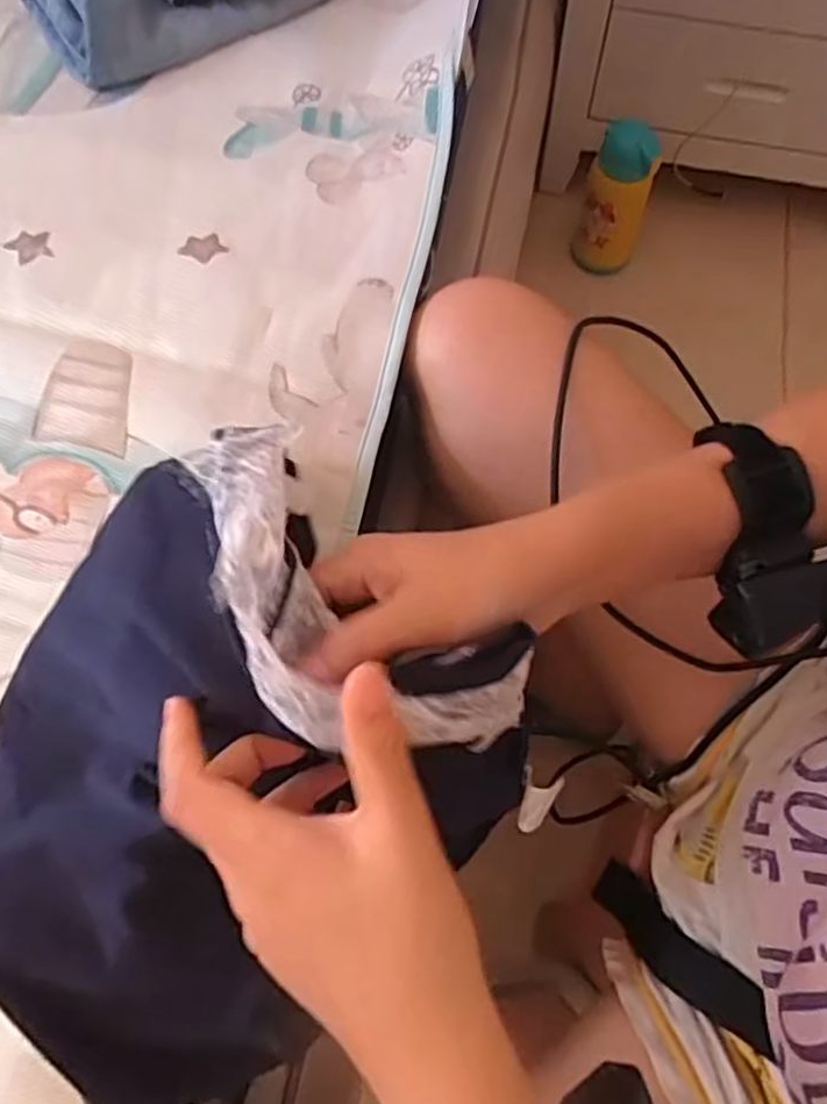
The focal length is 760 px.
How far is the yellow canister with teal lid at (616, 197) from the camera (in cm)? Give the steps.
Opposite edges: (638, 121), (593, 274)
Physical span ≈ 20.5 cm
Apparent span = √((638 − 593)² + (274 − 121)²) = 159 px
Distance from the camera = focal length × physical span / apparent span = 760 × 20.5 / 159 = 98.0 cm
